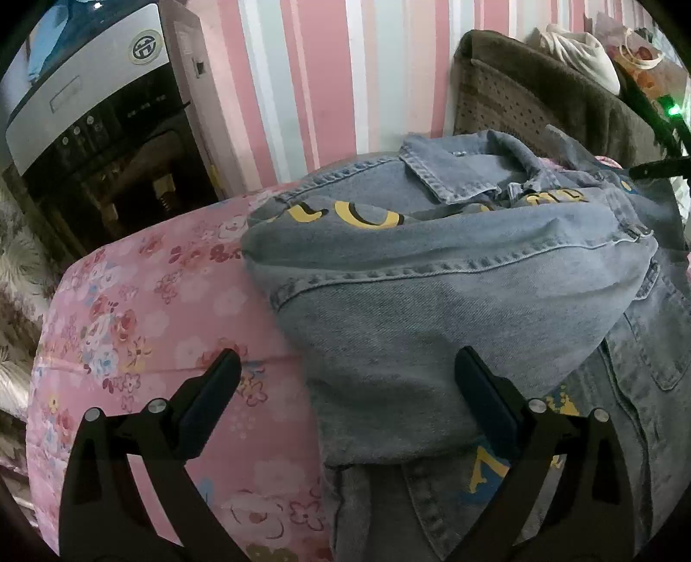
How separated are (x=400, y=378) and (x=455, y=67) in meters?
0.82

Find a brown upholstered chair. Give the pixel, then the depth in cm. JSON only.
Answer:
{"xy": [539, 99], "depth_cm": 34.9}

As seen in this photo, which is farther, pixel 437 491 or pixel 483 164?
pixel 483 164

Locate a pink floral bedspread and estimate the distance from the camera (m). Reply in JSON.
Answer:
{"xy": [142, 324], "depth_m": 0.161}

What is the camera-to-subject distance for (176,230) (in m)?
0.23

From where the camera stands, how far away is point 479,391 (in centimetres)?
8.2

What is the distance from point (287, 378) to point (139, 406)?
0.11m

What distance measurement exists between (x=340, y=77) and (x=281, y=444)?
0.71 m

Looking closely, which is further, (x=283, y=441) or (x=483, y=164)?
(x=483, y=164)

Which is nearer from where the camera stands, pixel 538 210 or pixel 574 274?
pixel 574 274

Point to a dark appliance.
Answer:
(95, 121)

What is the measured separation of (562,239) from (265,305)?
209 mm

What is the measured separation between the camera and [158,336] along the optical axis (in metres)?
0.15

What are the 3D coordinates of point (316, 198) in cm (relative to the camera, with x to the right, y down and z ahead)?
(-1.8, -5.0, 16.4)

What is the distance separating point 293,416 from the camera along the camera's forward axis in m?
0.12

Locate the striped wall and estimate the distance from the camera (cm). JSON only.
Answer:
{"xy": [324, 78], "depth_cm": 51.5}

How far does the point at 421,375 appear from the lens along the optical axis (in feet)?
0.34

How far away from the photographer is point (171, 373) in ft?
0.45

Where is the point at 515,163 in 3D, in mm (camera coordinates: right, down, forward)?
(195, -130, 240)

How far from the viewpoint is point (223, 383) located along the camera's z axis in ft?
0.29

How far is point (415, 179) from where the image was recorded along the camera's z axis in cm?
21.8
